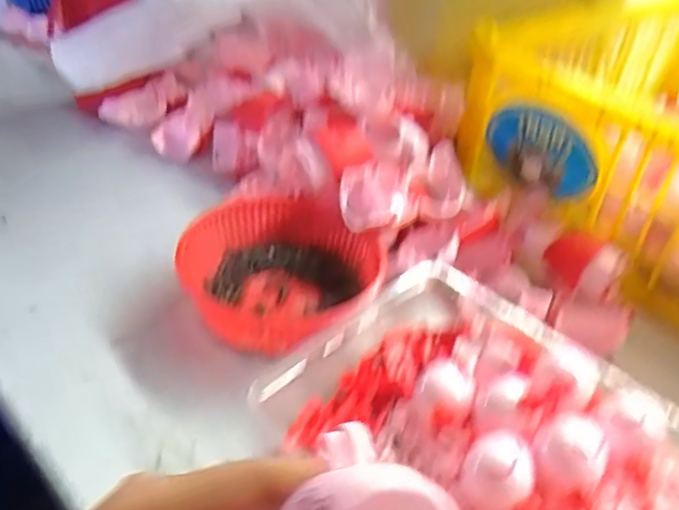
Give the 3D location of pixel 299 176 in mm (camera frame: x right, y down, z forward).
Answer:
(-32, -63, 484)

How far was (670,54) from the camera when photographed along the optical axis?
765mm

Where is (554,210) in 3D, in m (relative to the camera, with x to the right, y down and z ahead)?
(0.177, -0.036, 0.490)

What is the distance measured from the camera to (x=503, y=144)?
1.690 feet

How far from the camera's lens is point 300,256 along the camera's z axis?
45.5 centimetres

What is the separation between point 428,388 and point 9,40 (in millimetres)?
773

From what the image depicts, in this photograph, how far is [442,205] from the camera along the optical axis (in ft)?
1.47

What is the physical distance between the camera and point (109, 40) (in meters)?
0.51

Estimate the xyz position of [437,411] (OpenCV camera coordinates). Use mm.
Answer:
(54, 86, 331)

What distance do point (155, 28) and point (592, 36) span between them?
42.2cm

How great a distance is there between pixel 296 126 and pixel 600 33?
13.05 inches

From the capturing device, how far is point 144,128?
0.62m

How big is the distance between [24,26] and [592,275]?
763 mm

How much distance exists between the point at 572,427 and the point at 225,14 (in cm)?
43.4

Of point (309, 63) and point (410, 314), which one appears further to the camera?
point (309, 63)

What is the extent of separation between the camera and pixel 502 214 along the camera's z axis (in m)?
0.46

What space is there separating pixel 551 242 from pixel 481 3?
266 mm

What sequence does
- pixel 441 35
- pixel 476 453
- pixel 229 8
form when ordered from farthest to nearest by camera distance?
1. pixel 441 35
2. pixel 229 8
3. pixel 476 453

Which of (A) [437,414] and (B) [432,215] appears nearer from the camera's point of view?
(A) [437,414]

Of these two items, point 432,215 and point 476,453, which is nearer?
point 476,453

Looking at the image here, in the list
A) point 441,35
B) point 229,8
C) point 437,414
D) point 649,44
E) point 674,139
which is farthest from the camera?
point 649,44

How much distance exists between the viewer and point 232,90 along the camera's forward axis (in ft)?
2.04

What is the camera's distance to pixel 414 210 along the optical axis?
442mm
